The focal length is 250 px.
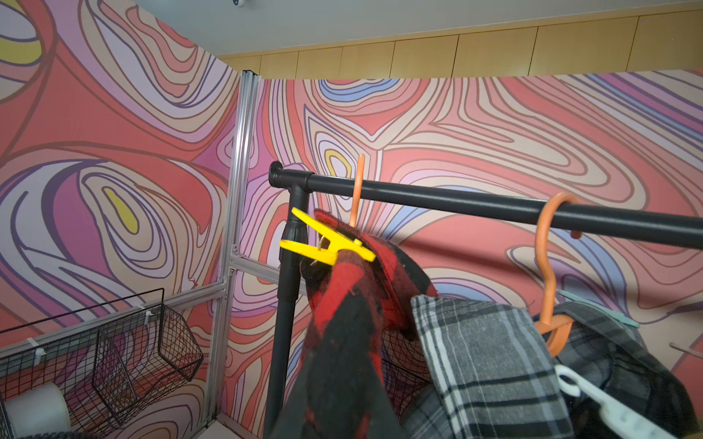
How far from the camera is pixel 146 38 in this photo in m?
0.47

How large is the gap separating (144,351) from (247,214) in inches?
14.78

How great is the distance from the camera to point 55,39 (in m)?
0.37

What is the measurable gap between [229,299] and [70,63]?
586mm

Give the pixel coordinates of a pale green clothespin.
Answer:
(618,316)

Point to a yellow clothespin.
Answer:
[327, 244]

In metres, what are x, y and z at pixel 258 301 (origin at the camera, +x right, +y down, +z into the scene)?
(-0.238, 0.225, 0.720)

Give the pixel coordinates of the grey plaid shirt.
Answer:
(487, 364)

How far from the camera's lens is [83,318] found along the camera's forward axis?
45.5cm

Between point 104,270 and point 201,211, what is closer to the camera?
point 104,270

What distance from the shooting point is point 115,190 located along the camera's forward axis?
0.47 m

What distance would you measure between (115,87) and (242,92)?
0.29 m

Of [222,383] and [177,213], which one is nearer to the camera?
[177,213]

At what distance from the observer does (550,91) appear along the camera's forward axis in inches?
18.06

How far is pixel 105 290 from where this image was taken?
0.48 metres

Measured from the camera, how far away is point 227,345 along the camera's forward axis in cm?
76.6

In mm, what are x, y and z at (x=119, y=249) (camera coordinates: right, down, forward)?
(-439, 56, 491)

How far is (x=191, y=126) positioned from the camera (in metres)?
0.58

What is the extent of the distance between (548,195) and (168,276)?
832 mm
